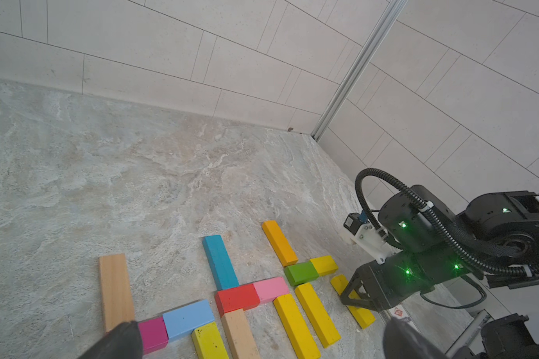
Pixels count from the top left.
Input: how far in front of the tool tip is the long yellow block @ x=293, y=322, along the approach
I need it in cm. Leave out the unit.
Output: 19.5
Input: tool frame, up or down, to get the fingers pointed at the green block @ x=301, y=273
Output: down
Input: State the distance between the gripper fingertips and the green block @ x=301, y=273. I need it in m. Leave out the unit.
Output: 0.383
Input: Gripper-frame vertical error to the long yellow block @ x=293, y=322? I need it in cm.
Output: down by 26.0
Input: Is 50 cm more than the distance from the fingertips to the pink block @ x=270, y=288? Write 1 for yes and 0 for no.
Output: 1
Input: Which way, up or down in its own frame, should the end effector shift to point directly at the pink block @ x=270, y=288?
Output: down
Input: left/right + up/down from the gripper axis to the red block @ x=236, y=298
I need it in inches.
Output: left by 1.5, then down by 8.5
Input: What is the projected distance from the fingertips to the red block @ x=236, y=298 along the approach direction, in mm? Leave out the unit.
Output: 199
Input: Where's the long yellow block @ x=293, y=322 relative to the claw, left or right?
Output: right
